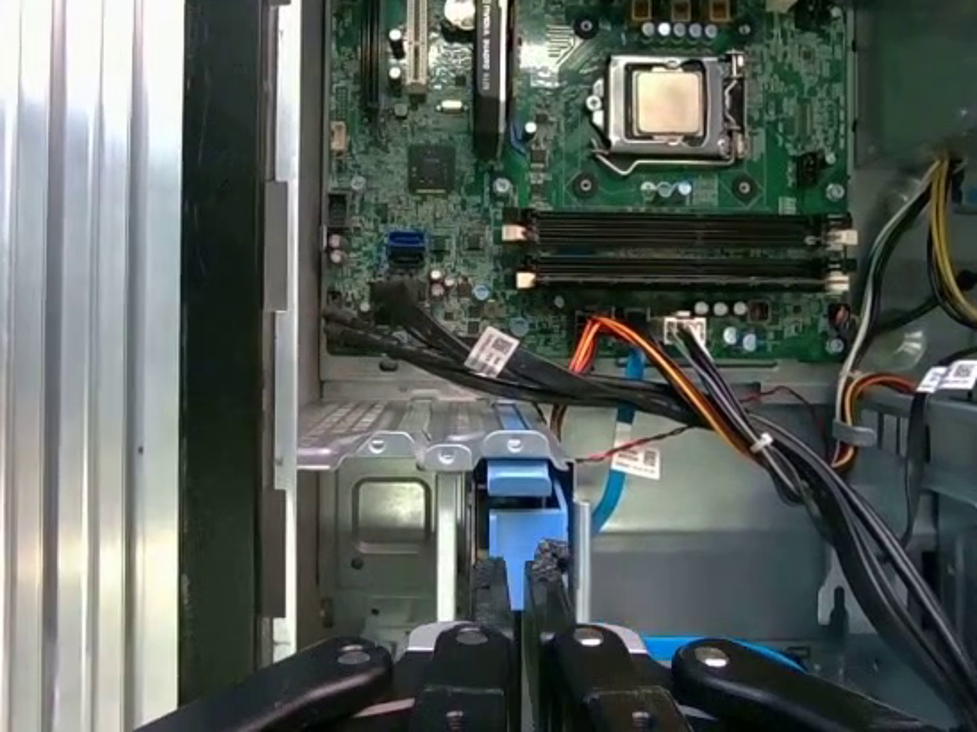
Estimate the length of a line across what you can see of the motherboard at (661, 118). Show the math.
Physical size ≈ 24.2 cm
Endpoints: (329, 118), (847, 118)
Apparent size = 847 − 329 = 518 px
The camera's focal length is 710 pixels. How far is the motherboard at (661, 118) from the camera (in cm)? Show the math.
Distance = focal length × physical size / apparent size = 710 × 24.2 / 518 = 33.2 cm
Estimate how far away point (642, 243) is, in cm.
32.2
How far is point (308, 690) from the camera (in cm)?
9.8
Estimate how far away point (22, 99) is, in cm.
34.1
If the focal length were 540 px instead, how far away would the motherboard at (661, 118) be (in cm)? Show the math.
Distance = focal length × physical size / apparent size = 540 × 24.2 / 518 = 25.2 cm
